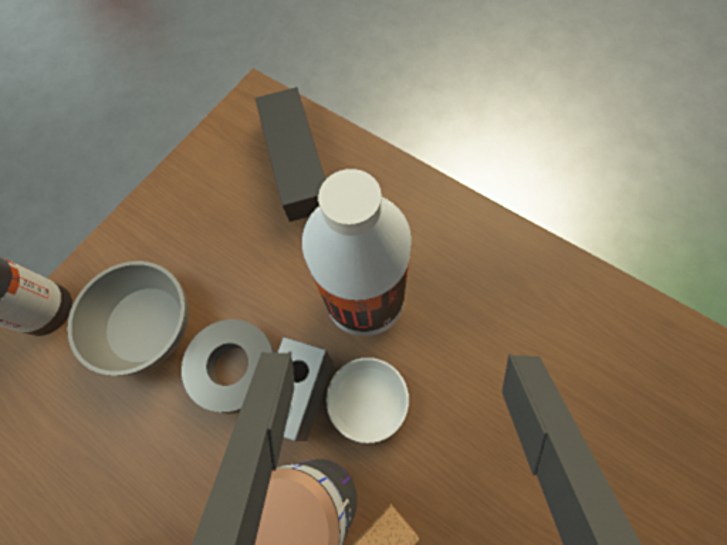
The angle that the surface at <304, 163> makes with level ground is 0°.
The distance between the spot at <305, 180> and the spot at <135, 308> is 0.174 m.
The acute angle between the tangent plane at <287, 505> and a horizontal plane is 0°.
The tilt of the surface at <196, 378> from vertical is 90°.
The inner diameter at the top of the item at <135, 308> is 0.082 m.
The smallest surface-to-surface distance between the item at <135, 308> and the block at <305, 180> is 0.100 m.
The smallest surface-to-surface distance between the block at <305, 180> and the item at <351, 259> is 0.055 m.
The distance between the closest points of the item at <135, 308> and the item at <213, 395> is 0.007 m.
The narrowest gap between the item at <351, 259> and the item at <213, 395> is 0.050 m.
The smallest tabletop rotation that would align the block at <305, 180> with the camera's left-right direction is 74°.
